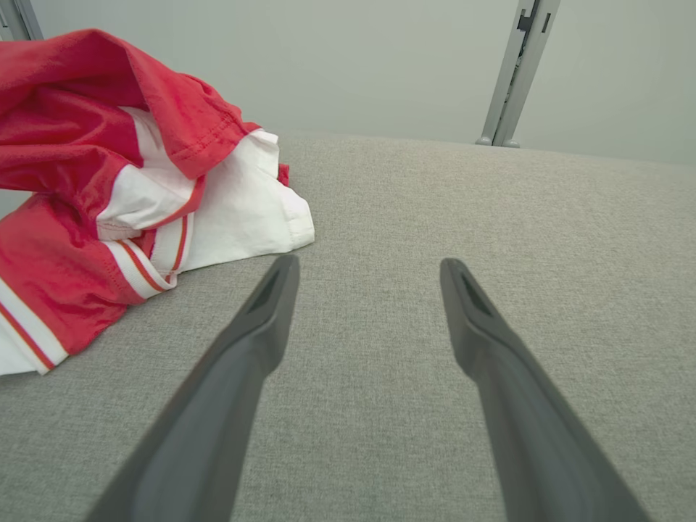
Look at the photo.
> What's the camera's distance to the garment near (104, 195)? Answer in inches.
8.0 in
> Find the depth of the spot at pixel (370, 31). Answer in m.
0.690 m
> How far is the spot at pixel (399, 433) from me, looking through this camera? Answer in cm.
19.0 cm
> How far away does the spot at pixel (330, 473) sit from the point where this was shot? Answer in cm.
17.8 cm
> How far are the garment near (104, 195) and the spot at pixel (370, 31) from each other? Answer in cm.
67.3 cm
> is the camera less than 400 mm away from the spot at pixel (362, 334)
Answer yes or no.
yes
